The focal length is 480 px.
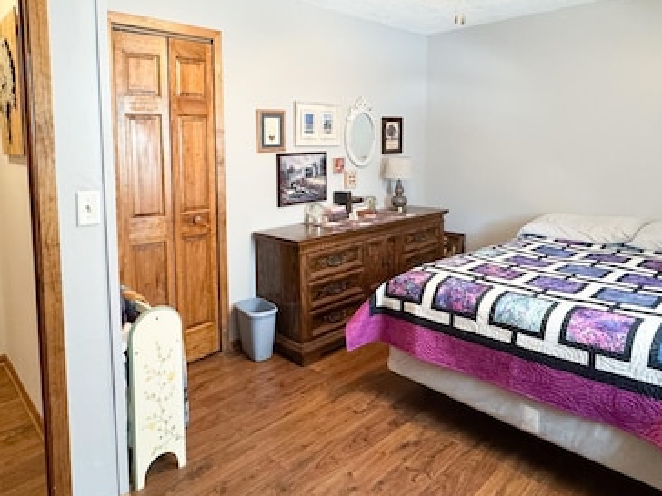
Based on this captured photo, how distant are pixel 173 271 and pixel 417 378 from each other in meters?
1.56

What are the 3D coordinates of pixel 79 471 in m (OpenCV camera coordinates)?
(-0.92, 0.80, 1.87)

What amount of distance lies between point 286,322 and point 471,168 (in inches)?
91.3

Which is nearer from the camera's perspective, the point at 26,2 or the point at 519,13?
the point at 26,2

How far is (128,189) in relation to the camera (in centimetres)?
272

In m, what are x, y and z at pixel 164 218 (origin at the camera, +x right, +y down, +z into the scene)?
(-1.01, -0.19, 2.89)

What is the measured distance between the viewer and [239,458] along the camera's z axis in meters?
2.31

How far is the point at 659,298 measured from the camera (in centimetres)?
233

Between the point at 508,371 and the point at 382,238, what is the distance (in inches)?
60.1

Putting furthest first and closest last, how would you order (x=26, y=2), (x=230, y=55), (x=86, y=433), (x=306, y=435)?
(x=230, y=55) > (x=306, y=435) > (x=86, y=433) > (x=26, y=2)

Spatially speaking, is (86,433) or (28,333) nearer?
(86,433)

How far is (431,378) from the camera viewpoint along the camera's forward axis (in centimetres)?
262

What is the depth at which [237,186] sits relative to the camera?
319 cm

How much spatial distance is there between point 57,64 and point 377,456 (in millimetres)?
2075

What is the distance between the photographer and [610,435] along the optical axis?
2049 mm

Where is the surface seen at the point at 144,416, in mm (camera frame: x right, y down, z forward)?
(-768, 673, 2067)

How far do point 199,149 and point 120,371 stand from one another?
153 cm

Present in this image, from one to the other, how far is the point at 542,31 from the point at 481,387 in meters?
2.92

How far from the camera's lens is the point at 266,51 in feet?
10.4

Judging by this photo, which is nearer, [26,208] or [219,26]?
[26,208]

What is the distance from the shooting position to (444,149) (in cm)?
455

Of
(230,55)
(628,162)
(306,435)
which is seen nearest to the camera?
(306,435)

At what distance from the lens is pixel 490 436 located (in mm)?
2501
